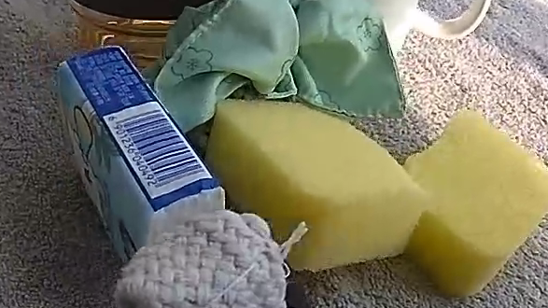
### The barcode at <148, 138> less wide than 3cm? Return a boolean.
True

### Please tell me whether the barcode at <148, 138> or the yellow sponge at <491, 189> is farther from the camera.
The yellow sponge

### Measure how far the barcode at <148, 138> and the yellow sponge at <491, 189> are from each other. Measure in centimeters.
12.8cm

